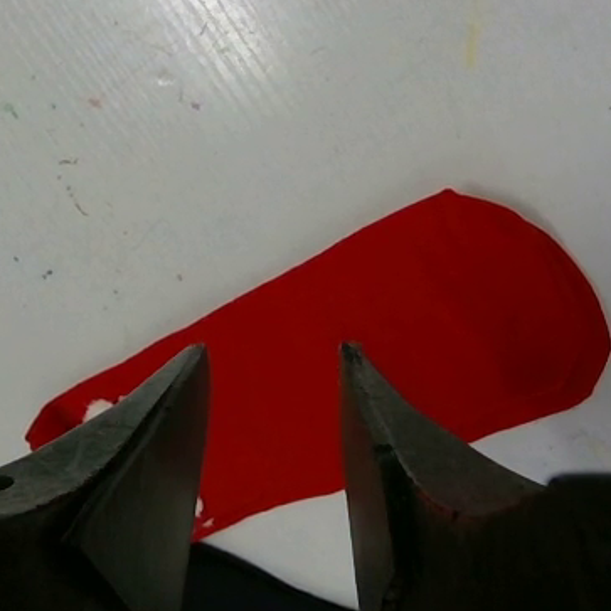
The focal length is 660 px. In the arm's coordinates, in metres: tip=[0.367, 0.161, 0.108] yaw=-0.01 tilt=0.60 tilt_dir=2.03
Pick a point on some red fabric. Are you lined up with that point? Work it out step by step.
Red fabric: at (467, 303)
Going straight down, the gripper lands at: (358, 247)
Error right in the picture: about 0.038 m
Error up in the picture: about -0.017 m
Picture right, in the arm's axes = (cos(yaw), sin(yaw)) = (cos(-0.01), sin(-0.01)) = (1.000, -0.010)
Picture up, in the arm's axes = (-sin(yaw), cos(yaw)) = (0.010, 1.000)
Move = error right * picture right + error up * picture up = 0.038 * (1.000, -0.010) + (-0.017) * (0.010, 1.000) = (0.038, -0.017) m
Goal = tip + move = (0.367, 0.161) + (0.038, -0.017) = (0.405, 0.144) m
Distance to move = sqrt(0.038^2 + (-0.017)^2) = 0.042 m
Lined up (within 0.02 m)? 0.042 >= 0.02, so no
